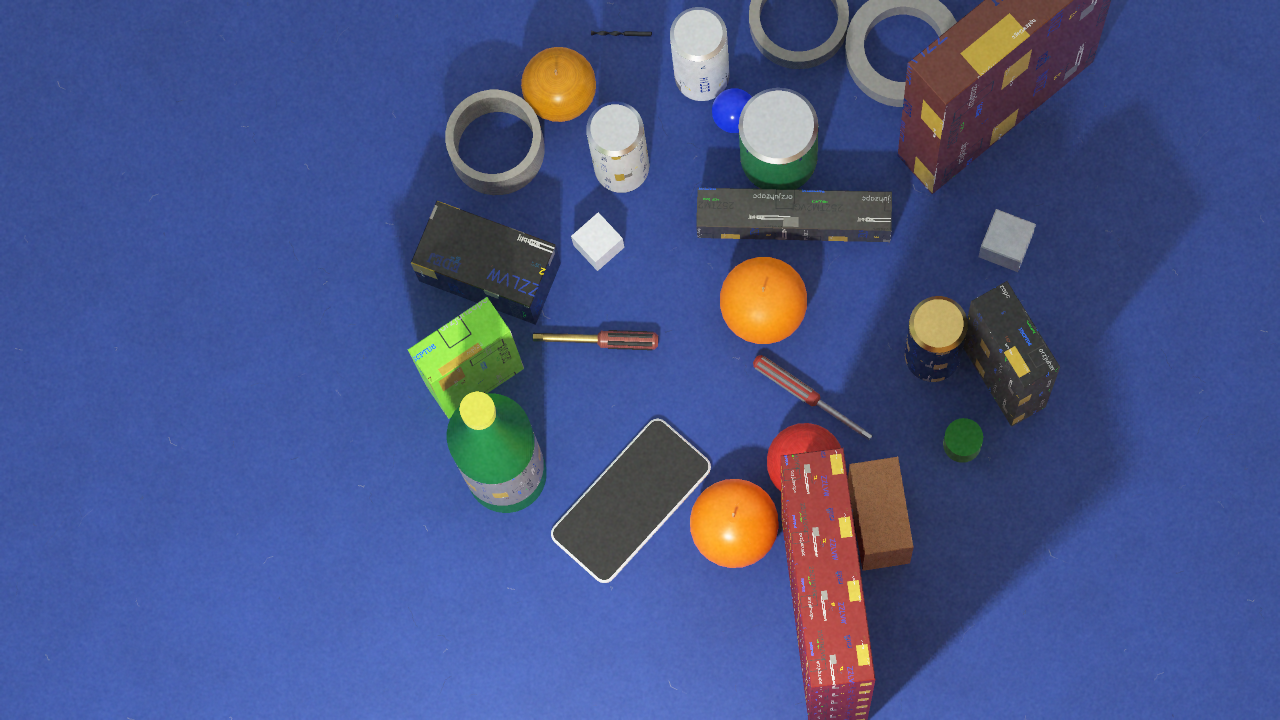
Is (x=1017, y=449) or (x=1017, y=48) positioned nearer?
(x=1017, y=48)

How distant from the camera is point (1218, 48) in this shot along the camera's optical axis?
319.7cm

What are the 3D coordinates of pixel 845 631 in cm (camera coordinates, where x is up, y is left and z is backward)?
(-22.6, -17.1, -277.0)

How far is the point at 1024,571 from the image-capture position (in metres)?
3.096

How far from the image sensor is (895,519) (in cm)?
301.7

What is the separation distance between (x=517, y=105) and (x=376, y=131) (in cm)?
14.8

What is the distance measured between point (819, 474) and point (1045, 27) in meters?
0.455

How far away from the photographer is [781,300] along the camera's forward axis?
3088 millimetres

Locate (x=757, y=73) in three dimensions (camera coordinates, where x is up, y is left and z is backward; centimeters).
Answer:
(27.7, -11.4, -321.3)

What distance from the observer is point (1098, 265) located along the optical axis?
3.156m

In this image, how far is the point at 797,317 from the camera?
3.103m

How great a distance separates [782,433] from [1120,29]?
1.718 feet

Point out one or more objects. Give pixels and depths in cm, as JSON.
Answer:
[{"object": "box", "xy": [486, 262], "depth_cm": 310.8}, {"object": "cylinder", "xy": [963, 440], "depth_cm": 309.1}]

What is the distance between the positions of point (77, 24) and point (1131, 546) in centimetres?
113.8

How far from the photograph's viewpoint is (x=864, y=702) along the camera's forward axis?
291.4cm

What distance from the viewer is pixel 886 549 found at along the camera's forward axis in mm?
3012

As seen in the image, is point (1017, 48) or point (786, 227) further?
point (786, 227)
